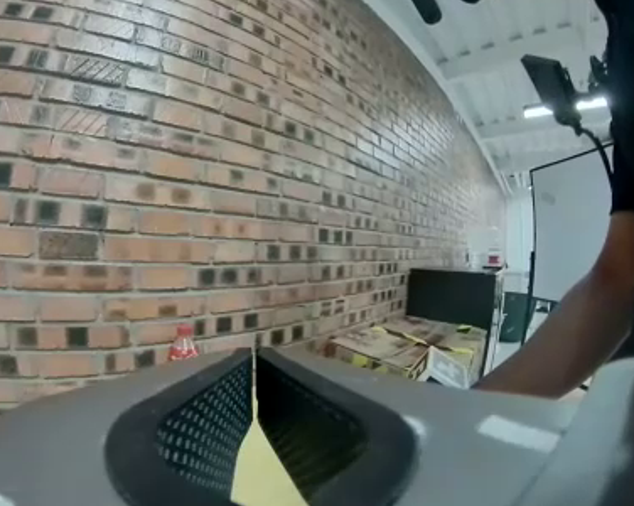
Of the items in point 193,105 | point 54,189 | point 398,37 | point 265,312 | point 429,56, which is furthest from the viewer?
point 429,56

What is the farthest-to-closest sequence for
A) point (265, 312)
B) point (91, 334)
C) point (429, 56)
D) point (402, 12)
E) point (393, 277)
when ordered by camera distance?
point (429, 56)
point (402, 12)
point (393, 277)
point (265, 312)
point (91, 334)

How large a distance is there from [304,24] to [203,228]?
0.810 metres

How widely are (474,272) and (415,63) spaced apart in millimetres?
1391

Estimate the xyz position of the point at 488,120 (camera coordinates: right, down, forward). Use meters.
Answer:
(2.631, -1.863, 3.299)

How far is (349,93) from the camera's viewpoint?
88.8 cm

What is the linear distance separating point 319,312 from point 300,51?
0.858 meters

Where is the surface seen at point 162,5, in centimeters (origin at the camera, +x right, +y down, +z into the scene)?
(-33.3, -58.9, 36.5)

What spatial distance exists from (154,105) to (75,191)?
24.1cm

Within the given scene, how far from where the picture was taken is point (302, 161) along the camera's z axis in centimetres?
71.7

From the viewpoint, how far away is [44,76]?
0.754 feet

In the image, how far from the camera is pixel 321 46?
0.768m

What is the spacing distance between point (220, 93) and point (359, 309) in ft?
2.798

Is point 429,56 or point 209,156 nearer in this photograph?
point 209,156

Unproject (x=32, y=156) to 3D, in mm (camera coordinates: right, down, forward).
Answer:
(-478, -160, 247)

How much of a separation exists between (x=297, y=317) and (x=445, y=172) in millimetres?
1626

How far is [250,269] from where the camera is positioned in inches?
24.09

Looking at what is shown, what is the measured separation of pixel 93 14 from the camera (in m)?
0.261

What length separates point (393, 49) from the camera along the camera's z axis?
1.216m

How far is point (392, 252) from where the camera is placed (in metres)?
1.146

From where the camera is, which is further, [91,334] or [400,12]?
[400,12]

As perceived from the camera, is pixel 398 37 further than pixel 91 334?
Yes

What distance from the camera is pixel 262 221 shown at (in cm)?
62.8
